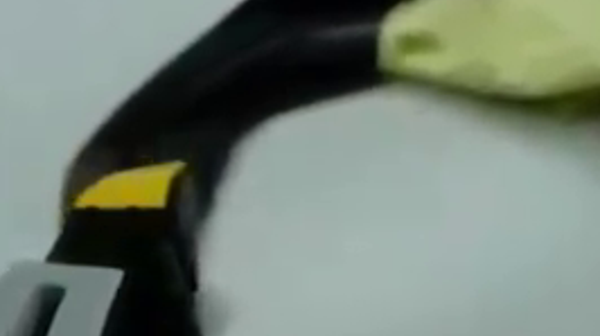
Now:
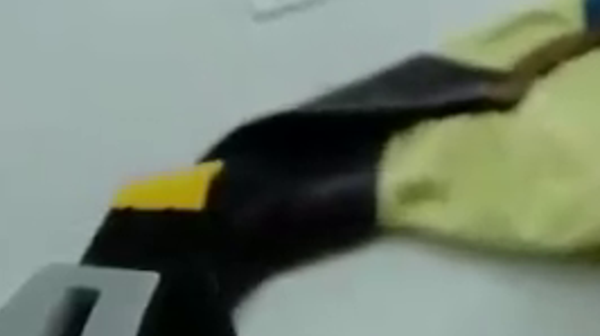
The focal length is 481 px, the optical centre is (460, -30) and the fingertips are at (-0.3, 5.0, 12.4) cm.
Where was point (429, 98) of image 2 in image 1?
out of view
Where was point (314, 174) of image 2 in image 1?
[323, 23]
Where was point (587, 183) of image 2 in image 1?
[567, 44]
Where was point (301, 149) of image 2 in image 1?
[313, 6]
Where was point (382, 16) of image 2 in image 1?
out of view
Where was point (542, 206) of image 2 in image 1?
[526, 60]
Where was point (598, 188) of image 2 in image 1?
[577, 48]
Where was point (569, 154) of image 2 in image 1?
[554, 23]
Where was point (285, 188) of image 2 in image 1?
[294, 33]
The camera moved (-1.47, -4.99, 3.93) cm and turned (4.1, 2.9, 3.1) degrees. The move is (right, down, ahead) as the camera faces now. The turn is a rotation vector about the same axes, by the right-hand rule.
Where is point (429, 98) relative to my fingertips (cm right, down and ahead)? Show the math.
Same point in image 1: out of view, so can't triangulate
Estimated depth ~ 27.1 cm
Right of the camera ~ -1.8 cm
Down from the camera ~ 7.4 cm
From the fingertips = (right, down, depth) - fingertips = (-1.8, 7.4, 27.1) - (-0.3, 5.0, 12.4) = (-1.5, 2.4, 14.7) cm
Between the fingers? no
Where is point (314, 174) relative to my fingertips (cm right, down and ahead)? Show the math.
Same point in image 1: (323, 23)
Lens distortion: too large to triangulate
Estimated depth ~ 22.2 cm
Right of the camera ~ -7.4 cm
Down from the camera ~ 10.4 cm
From the fingertips = (right, down, depth) - fingertips = (-7.4, 10.4, 22.2) - (-0.3, 5.0, 12.4) = (-7.1, 5.4, 9.8) cm
Between the fingers? no
